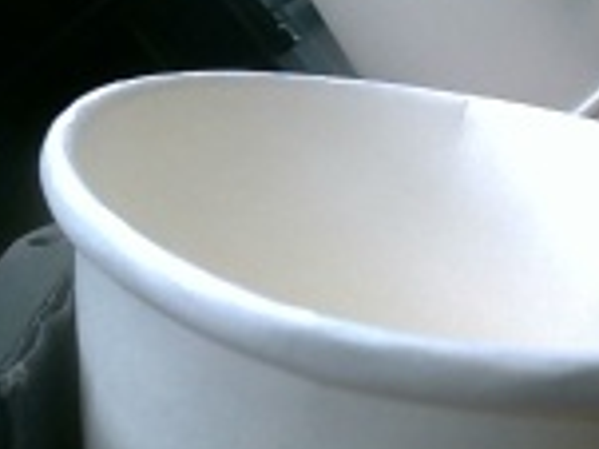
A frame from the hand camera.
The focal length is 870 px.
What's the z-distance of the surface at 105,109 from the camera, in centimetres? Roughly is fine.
Depth: 9 centimetres.
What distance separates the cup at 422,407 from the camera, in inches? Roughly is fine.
Depth: 2 inches.
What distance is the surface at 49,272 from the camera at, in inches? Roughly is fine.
I'd estimate 3 inches.
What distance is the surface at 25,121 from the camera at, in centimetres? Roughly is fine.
Roughly 144 centimetres.
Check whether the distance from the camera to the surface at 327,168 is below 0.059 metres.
No
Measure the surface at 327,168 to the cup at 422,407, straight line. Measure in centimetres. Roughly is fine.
It's about 6 centimetres.
